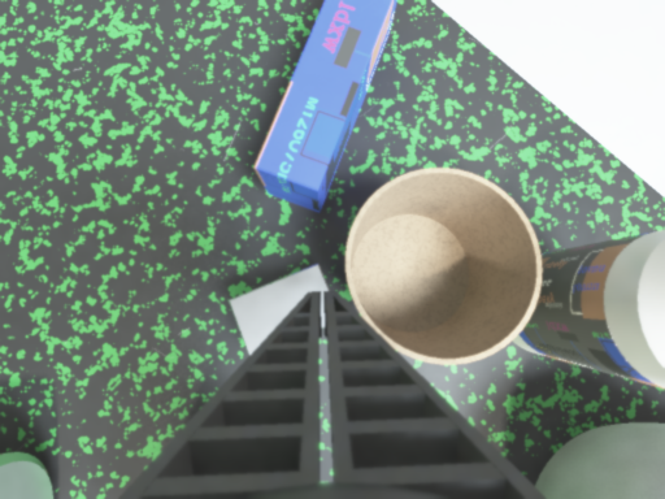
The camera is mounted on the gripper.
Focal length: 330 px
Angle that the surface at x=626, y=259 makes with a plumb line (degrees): 0
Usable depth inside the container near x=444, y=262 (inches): 2.2
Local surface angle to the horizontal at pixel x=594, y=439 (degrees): 71
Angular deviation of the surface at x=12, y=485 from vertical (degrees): 0
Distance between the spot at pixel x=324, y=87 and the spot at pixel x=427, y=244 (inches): 4.1
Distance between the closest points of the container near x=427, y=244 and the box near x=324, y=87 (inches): 1.0
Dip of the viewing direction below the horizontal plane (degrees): 82
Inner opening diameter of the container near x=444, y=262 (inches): 3.1
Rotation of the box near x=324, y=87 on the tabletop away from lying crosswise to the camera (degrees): 70
